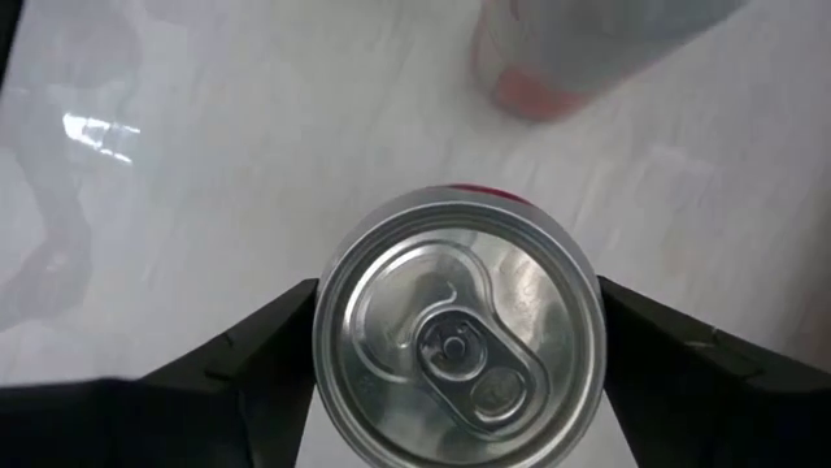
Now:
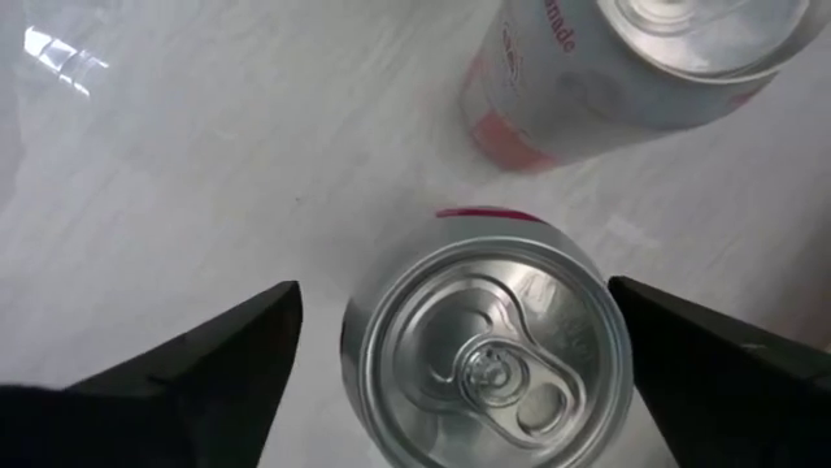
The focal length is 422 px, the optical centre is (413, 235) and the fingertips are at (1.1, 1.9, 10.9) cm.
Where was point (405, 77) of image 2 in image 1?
[413, 62]
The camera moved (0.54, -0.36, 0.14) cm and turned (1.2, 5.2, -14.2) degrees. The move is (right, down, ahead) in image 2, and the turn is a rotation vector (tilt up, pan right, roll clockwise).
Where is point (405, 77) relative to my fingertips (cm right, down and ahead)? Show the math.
In image 1: (413, 62)
Lens distortion: small
Without the rotation = (413, 62) rotated by (-1.2, -5.2, 14.2) degrees = (416, 73)
Parallax in x = 416 - 405 = 11 px
Pixels from centre = 416 - 413 = 3 px
Depth = (focal length * move right - pixels from centre * move ahead) / parallax = (422 * 0.54 - 3 * 0.14) / 11 = (227.88 - 0.42) / 11 = 227.46 / 11 = 20.7 cm
Right of the camera = (x - centre x) * depth / focal length = (405 - 413) * 20.7 / 422 = -0.4 cm
Down from the camera = (y - centre y) * depth / focal length = (77 - 235) * 20.7 / 422 = -7.8 cm
Offset = (right, down, depth) - fingertips = (-0.4, -7.8, 20.7) - (1.1, 1.9, 10.9) = (-1.5, -9.7, 9.8) cm
Is that point where the fingertips would close? no
